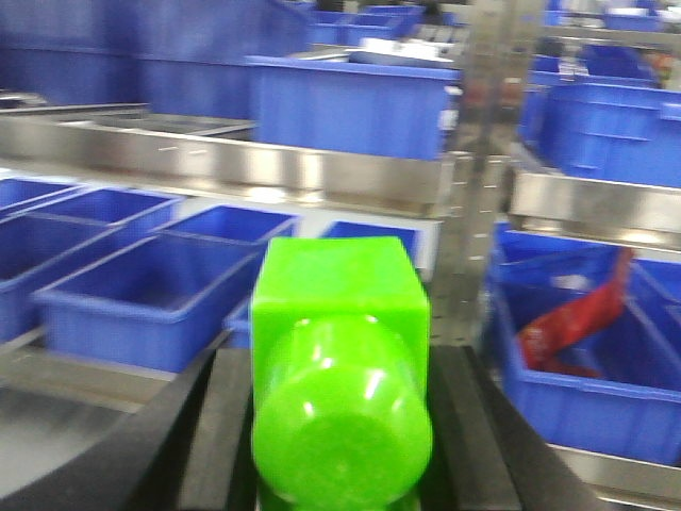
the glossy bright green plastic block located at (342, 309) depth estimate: 0.3 ft
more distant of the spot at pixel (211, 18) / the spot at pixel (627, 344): the spot at pixel (211, 18)
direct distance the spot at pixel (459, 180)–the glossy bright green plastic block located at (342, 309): 2.6 ft
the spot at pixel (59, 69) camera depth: 5.0 ft
